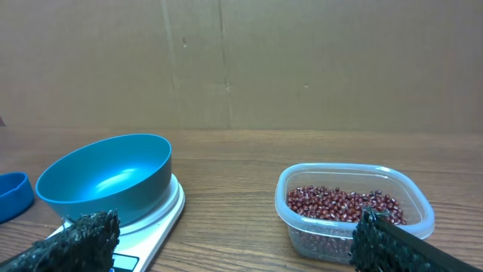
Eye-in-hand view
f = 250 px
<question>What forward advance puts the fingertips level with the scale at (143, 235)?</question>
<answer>Around 15.9 centimetres.</answer>
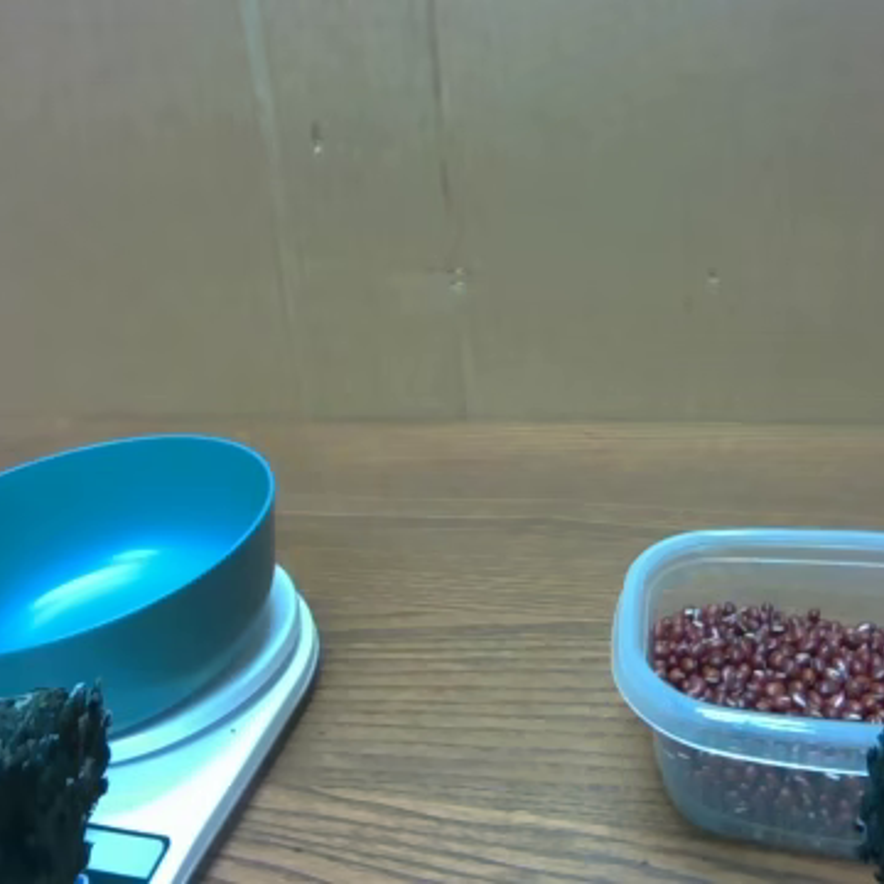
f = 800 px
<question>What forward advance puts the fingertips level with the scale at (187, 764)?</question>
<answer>Around 15.9 centimetres.</answer>
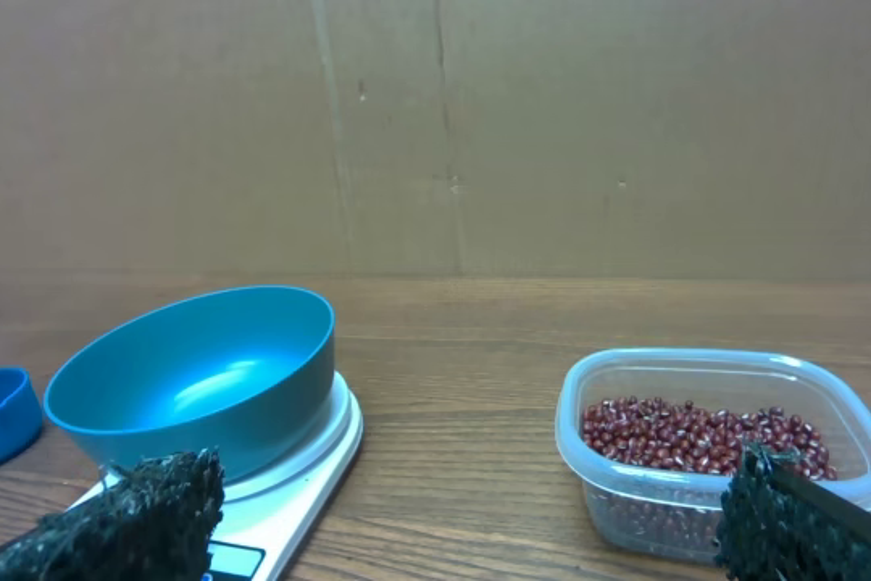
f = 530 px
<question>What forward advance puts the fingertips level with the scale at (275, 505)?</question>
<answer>Around 15.6 centimetres.</answer>
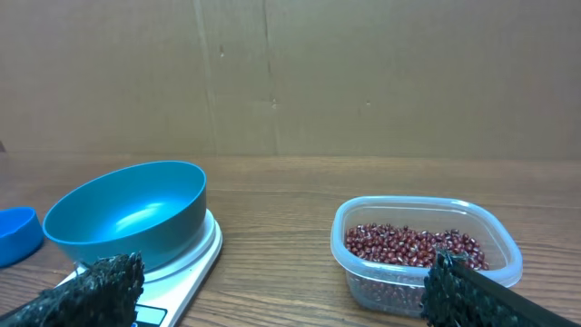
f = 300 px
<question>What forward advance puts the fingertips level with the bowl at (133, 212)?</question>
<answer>Around 25.8 centimetres.</answer>
